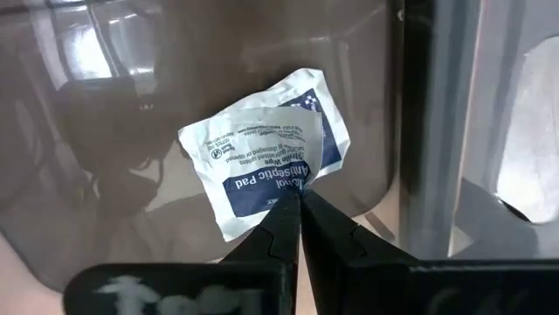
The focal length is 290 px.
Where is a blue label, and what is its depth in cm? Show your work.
Pixel: (255, 188)
Endpoints: (229, 199), (309, 175)
Span in the image = sqrt((309 - 229)^2 + (199 - 175)^2) = 84 px
Physical span ≈ 3.5 cm
Distance = focal length * physical span / span in the image = 290 * 3.5 / 84 = 12.1 cm
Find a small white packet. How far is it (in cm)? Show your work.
Pixel: (253, 148)
Endpoints: (204, 185), (321, 132)
Span in the image = sqrt((321 - 204)^2 + (185 - 132)^2) = 128 px
Physical span ≈ 5.4 cm
Distance = focal length * physical span / span in the image = 290 * 5.4 / 128 = 12.2 cm
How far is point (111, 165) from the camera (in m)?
0.118
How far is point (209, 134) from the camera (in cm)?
11.6
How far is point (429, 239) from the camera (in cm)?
16.1
